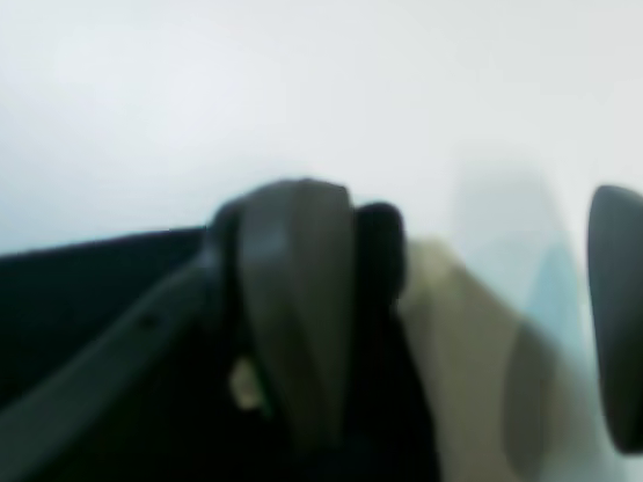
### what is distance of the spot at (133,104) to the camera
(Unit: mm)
144

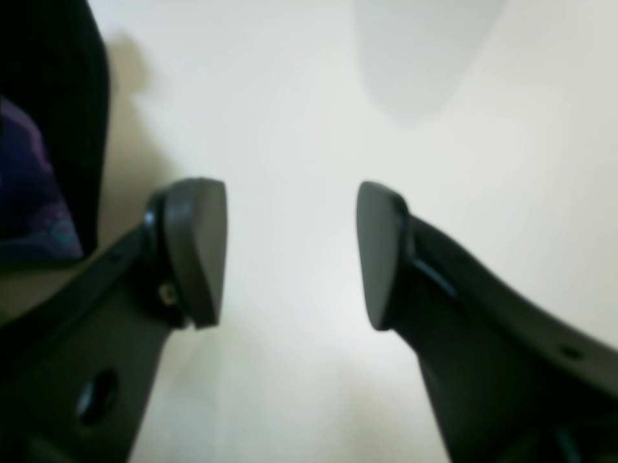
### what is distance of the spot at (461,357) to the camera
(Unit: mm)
70

